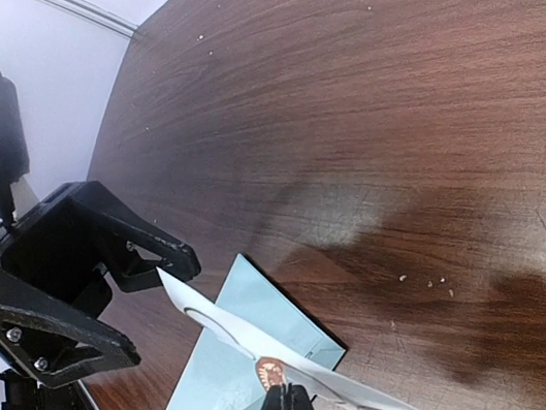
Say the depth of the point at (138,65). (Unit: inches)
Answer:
22 inches
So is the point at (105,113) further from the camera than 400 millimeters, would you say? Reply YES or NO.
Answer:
YES
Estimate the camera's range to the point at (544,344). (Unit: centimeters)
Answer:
11 centimeters
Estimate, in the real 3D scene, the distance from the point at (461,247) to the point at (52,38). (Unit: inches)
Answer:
33 inches
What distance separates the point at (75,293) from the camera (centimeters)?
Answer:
17 centimeters
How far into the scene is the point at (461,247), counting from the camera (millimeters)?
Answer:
151 millimeters
